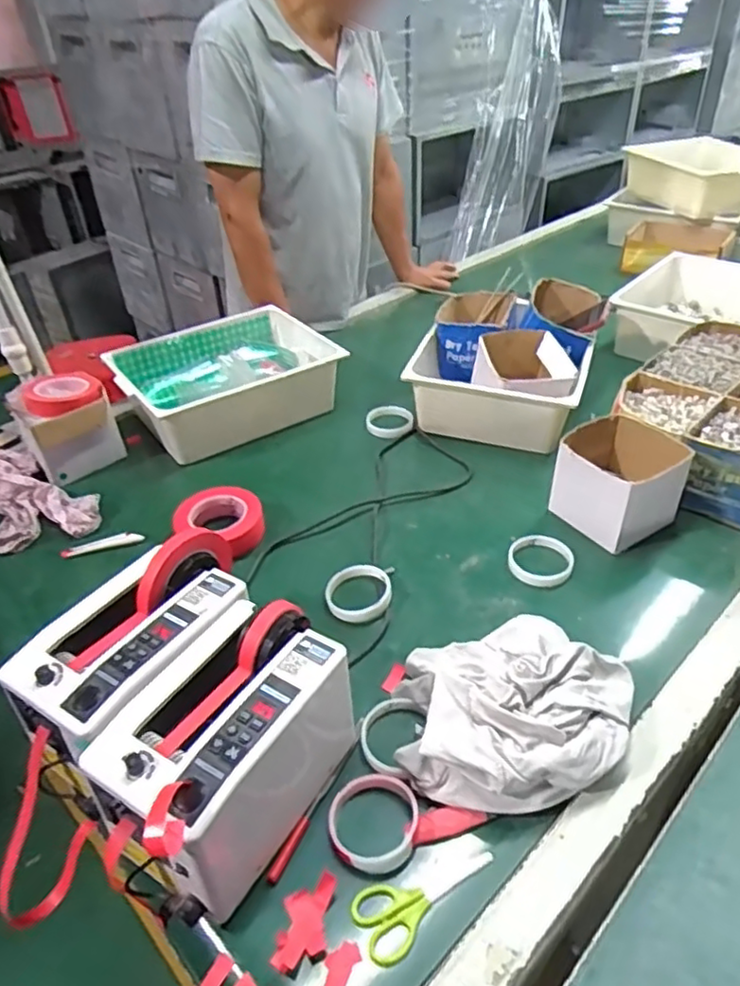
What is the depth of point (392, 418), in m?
1.178
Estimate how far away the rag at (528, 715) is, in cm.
67.2
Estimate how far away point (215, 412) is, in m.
1.172
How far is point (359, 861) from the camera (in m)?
0.607
